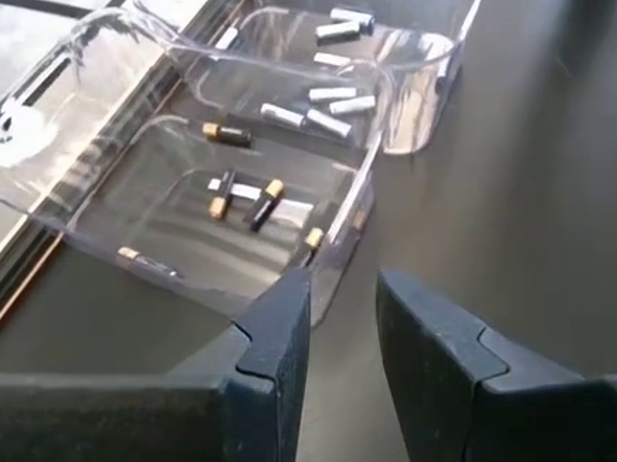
If you crop this photo a little at a time from the bottom edge, which of the dark battery at [220, 201] or the white battery at [318, 116] gets cut off first? -> The dark battery.
If the items were listed from top to bottom as they appear in the image, would the white battery at [318, 116] come after the black-and-copper battery at [261, 209]? -> No.
If the arm must stay on the far side of the dark battery at [220, 201] from the white battery at [318, 116], which side of the dark battery at [220, 201] should it be on, right or left? -> Left.
Should a gripper that must stay clear of the dark battery at [220, 201] avoid moving left from the white battery at [318, 116], as seen by the camera? -> Yes.
